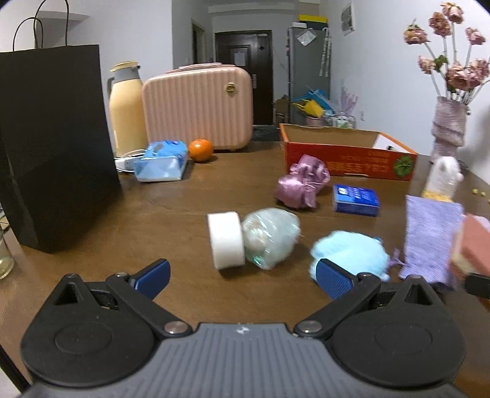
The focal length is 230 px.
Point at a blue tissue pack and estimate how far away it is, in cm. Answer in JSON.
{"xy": [349, 199], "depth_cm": 33.3}
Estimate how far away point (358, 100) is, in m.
1.806
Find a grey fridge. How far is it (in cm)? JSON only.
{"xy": [305, 58], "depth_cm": 253.6}
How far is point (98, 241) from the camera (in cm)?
29.6
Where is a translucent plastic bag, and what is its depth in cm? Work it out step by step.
Location: (271, 231)
Endpoints: (268, 208), (275, 265)
Apparent span = √((275 − 268)² + (265 − 208)²) = 57 px
True span ≈ 6.3 cm
Depth = focal length × true span ÷ apparent span = 230 × 6.3 ÷ 57 = 25.4 cm
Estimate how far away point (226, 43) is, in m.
3.932
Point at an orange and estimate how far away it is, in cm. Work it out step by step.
Location: (201, 149)
Endpoints: (200, 139), (200, 162)
Apparent span = 162 − 139 = 23 px
True span ≈ 5.8 cm
Depth = focal length × true span ÷ apparent span = 230 × 5.8 ÷ 23 = 58.0 cm
